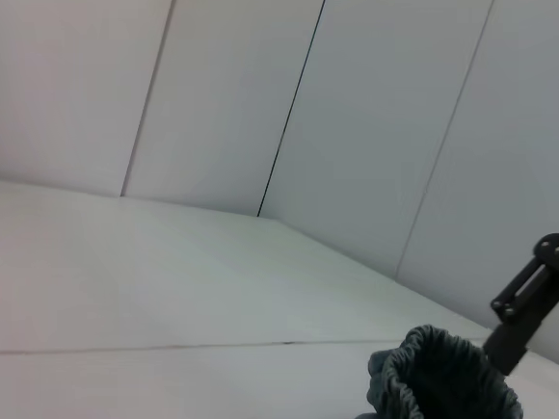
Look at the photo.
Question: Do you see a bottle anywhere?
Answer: No.

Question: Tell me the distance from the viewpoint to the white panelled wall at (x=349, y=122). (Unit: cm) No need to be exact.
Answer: 122 cm.

